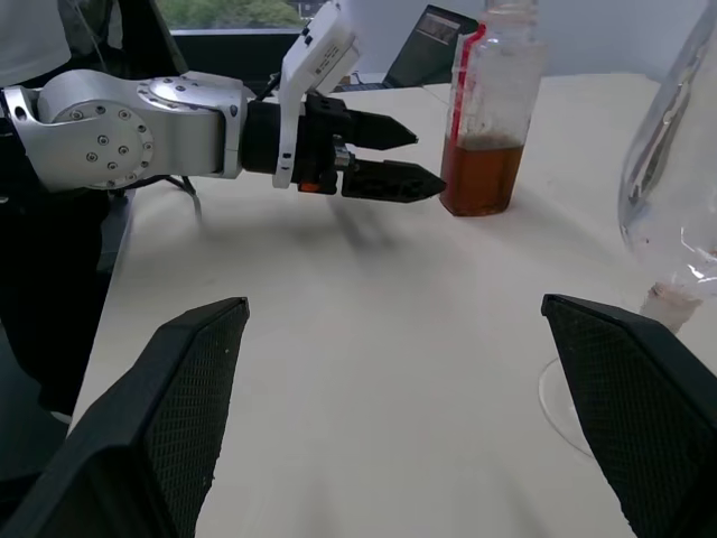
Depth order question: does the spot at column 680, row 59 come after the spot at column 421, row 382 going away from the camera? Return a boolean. false
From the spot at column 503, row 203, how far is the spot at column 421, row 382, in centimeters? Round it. The real-world distance between the spot at column 503, row 203 and the spot at column 421, row 382 is approximately 21 centimetres.
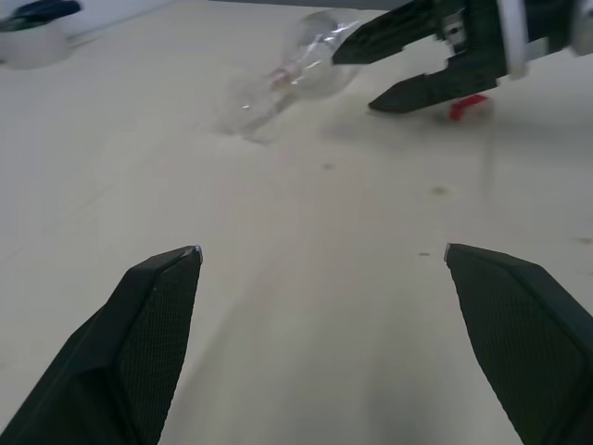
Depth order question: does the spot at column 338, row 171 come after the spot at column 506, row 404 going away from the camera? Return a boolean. true
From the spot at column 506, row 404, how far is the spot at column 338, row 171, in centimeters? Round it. The real-world distance between the spot at column 506, row 404 and the spot at column 338, row 171 is approximately 21 centimetres.
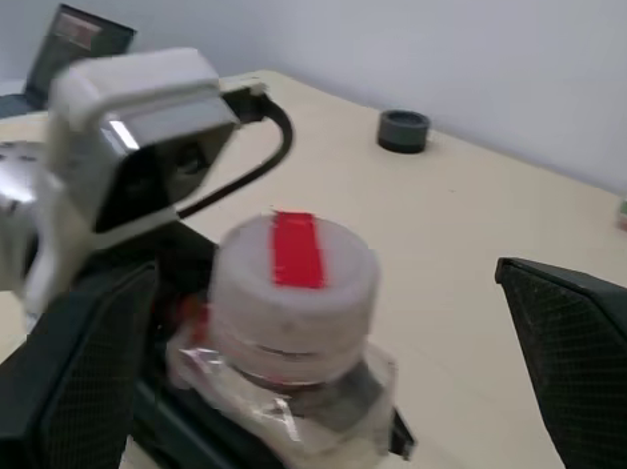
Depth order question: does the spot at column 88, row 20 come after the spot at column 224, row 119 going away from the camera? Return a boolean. true
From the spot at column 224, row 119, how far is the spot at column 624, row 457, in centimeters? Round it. The real-world distance between the spot at column 224, row 119 and the spot at column 624, row 457 is approximately 12 centimetres.
